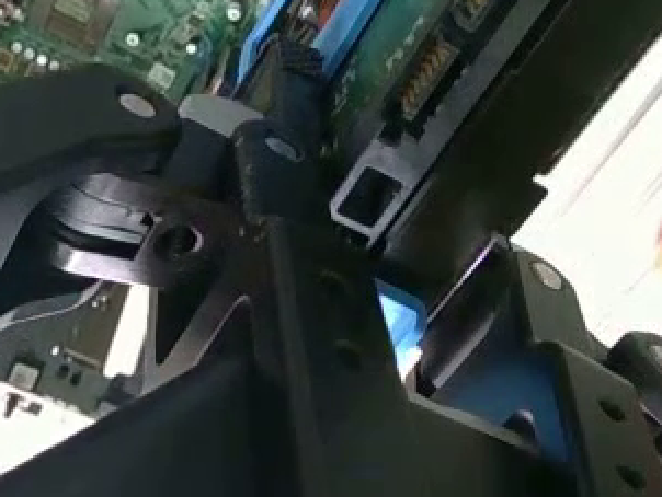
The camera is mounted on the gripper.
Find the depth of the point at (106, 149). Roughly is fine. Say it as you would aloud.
Ten centimetres

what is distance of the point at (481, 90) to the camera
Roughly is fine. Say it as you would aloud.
Twelve centimetres

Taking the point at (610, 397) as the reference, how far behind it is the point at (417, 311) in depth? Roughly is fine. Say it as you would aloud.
Four centimetres

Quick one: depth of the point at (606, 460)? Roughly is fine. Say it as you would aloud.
Nine centimetres

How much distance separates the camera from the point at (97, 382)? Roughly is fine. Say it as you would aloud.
Forty-three centimetres

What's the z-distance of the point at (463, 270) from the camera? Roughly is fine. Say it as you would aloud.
Thirteen centimetres

